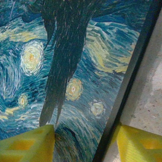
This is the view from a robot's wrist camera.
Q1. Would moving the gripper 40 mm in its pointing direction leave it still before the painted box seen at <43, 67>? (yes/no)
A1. no

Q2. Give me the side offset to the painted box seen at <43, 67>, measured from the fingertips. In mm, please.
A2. left by 33 mm

